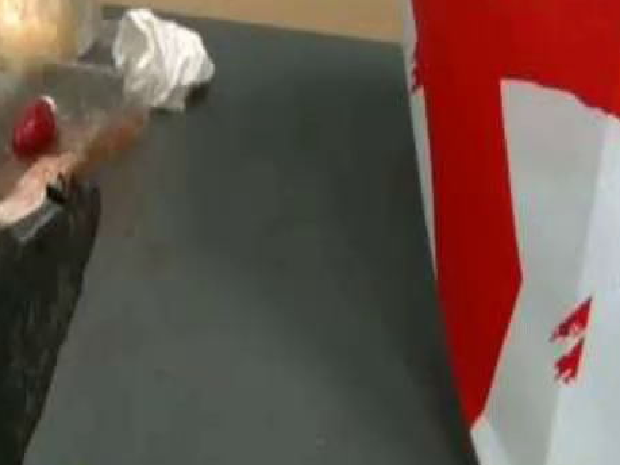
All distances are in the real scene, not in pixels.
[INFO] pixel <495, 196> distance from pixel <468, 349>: 2.0 inches
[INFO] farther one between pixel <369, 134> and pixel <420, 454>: Pixel <369, 134>
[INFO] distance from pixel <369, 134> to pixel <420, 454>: 8.6 inches
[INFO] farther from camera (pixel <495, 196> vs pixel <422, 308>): Pixel <422, 308>
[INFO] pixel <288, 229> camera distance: 14.8 inches
